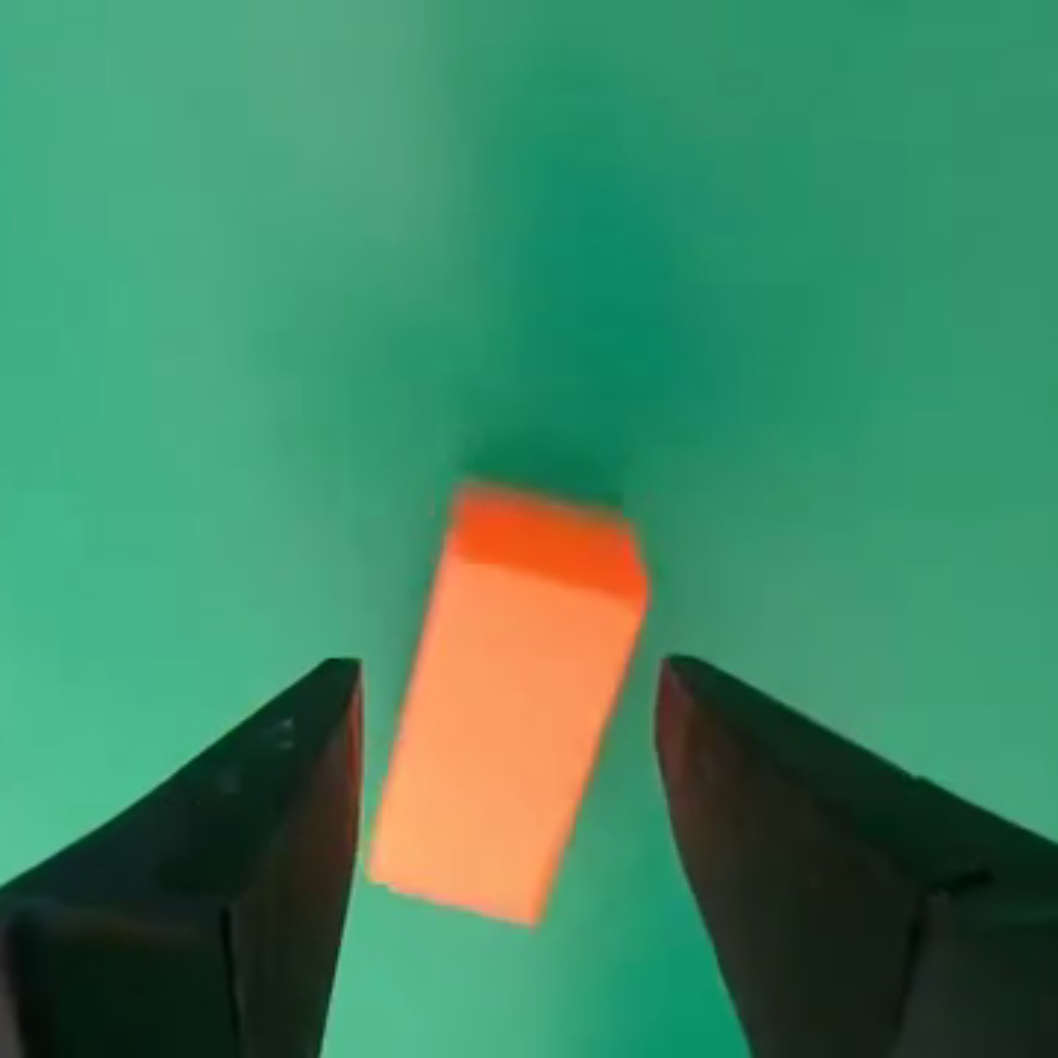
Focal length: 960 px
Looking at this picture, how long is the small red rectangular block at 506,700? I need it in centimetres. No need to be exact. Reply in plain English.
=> That's around 7 cm.
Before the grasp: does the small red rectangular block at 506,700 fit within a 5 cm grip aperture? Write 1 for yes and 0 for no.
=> 1
